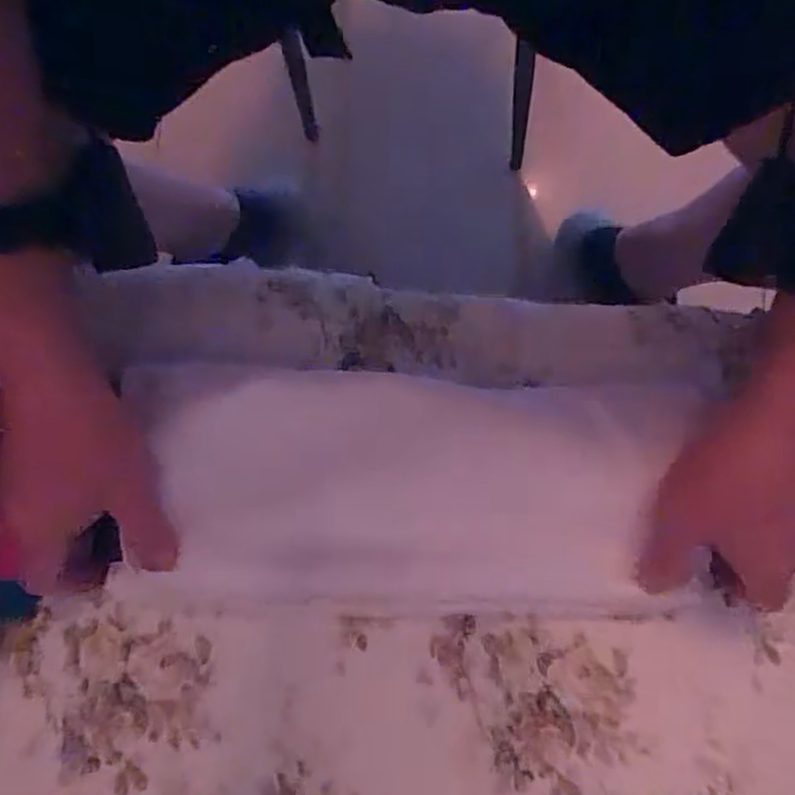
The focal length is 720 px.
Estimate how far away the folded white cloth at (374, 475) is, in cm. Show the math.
Opposite edges: (126, 386), (699, 413)
True size ≈ 38.9 cm
Size in pixels = √((699 - 126)² + (413 - 386)²) = 574 px
Depth = focal length × true size / size in pixels = 720 × 38.9 / 574 = 48.8 cm
